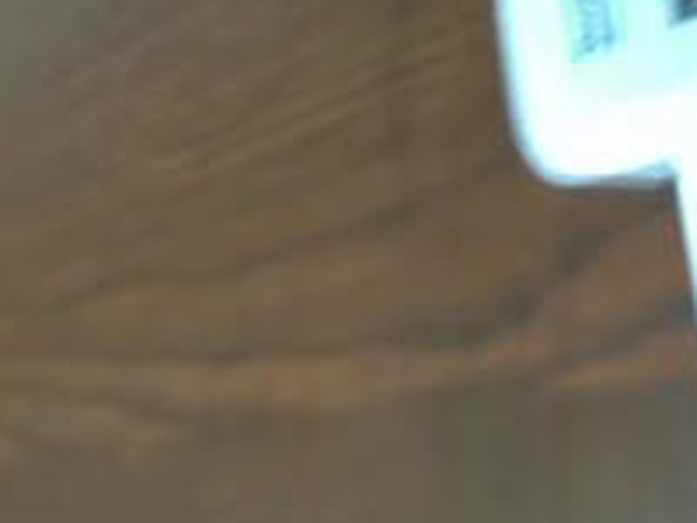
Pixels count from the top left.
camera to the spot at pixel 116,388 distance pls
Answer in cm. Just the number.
39.2

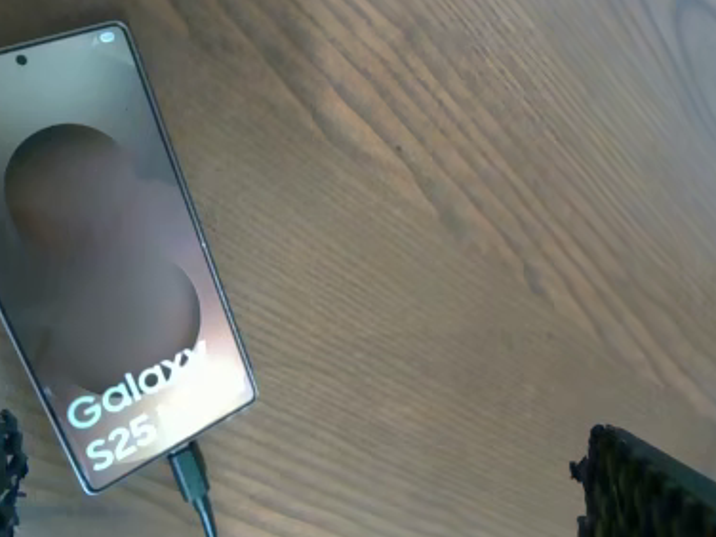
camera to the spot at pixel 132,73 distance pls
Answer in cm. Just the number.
21.8

